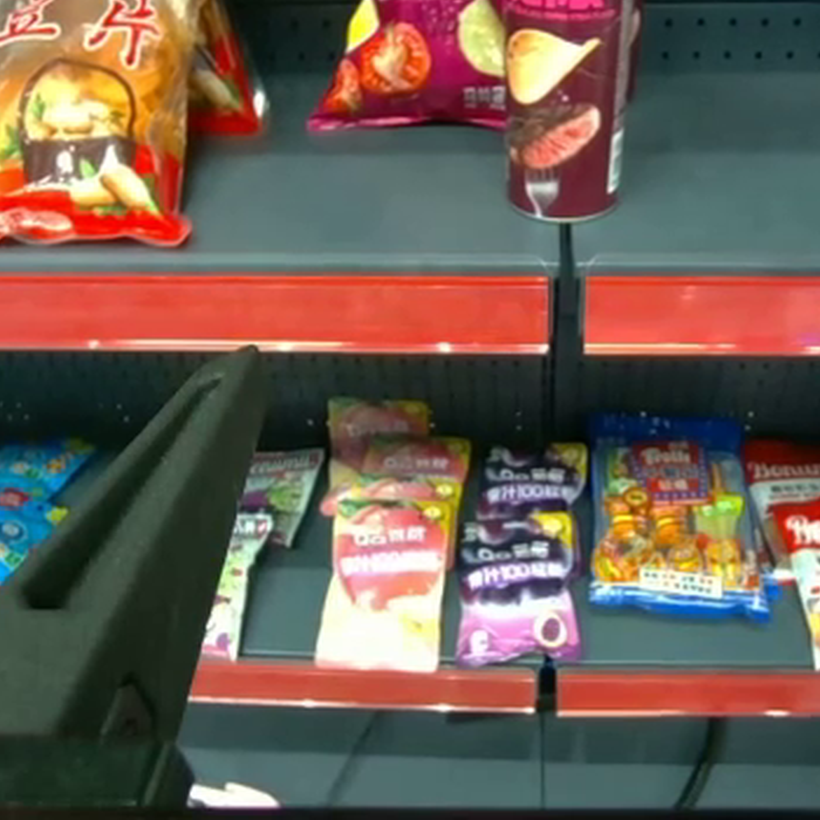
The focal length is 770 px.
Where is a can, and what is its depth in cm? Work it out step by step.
Position in the image: (565, 174)
Edges: (509, 99), (624, 99)
Size in pixels = 624 - 509 = 115 px
Real size: about 6.1 cm
Distance from the camera = focal length * real size / size in pixels = 770 * 6.1 / 115 = 40.8 cm
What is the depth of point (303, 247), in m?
0.413
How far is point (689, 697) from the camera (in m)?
0.684
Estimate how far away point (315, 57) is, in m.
0.623
